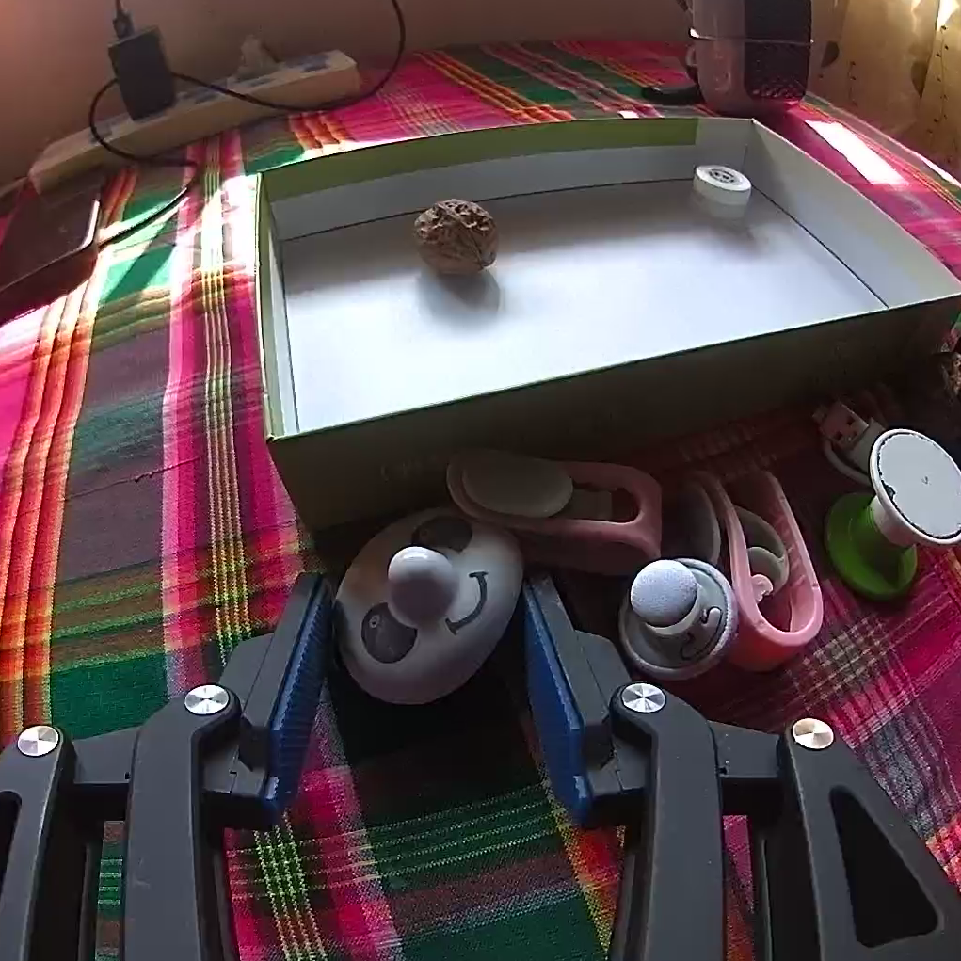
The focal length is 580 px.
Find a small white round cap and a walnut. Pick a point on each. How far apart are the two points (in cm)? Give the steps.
Small white round cap: at (720, 185), depth ≈ 20.7 cm
Walnut: at (456, 234), depth ≈ 18.9 cm
Gap across the image ≈ 12.2 cm
Depth gap = 20.7 - 18.9 = 1.8 cm
Distance = √(gap across the image² + depth gap²) = √(12.2² + 1.8²) = 12.3 cm
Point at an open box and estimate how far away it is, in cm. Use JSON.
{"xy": [610, 385], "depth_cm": 12.7}
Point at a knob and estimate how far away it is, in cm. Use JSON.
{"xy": [673, 616], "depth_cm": 9.2}
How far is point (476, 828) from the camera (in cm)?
9.6
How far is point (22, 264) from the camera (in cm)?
24.0
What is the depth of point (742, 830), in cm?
8.7
